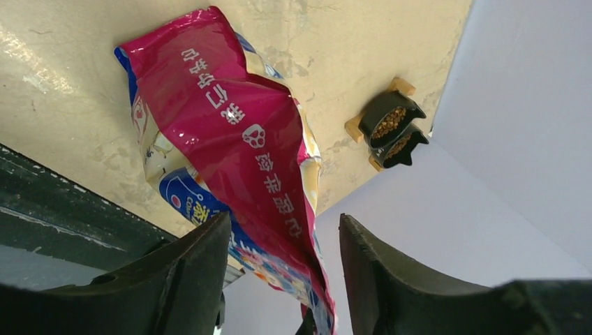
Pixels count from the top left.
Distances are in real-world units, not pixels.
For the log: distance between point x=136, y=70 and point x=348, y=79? 340mm
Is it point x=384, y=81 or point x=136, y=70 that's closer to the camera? point x=136, y=70
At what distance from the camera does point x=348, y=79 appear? 518mm
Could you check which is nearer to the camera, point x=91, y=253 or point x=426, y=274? point x=426, y=274
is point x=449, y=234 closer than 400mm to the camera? no
